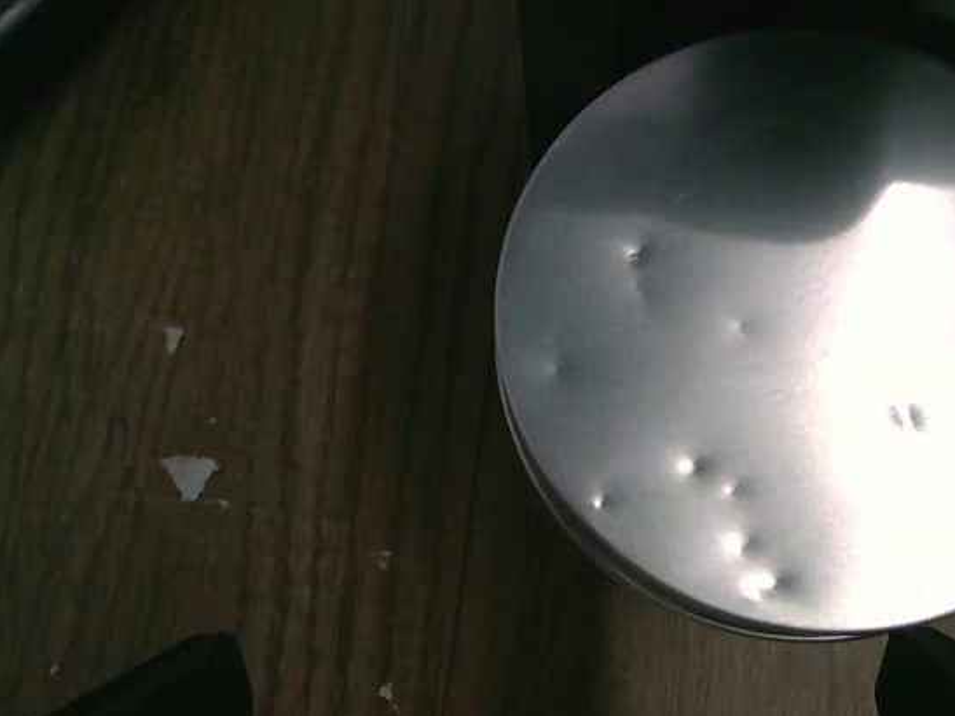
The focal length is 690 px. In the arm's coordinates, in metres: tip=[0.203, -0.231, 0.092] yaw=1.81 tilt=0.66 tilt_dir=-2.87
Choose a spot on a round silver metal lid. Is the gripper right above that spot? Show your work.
Round silver metal lid: pixel (803, 296)
Where the gripper would land: (572, 630)
Offset right in the image ≈ 0.032 m
Offset up in the image ≈ 0.049 m
Image right, in the arm's axes = (cos(yaw), sin(yaw)) = (cos(1.81), sin(1.81)) = (-0.237, 0.972)
Image up, in the arm's axes = (-sin(yaw), cos(yaw)) = (-0.972, -0.237)
Move = offset right × image right + offset up × image up = 0.032 × (-0.237, 0.972) + 0.049 × (-0.972, -0.237) = (-0.055, 0.019) m
Goal = tip + move = (0.203, -0.231) + (-0.055, 0.019) = (0.148, -0.212) m
Distance to move = √((-0.055)² + 0.019²) = 0.058 m
Lined up (within 0.02 m)? 0.058 ≥ 0.02, so no
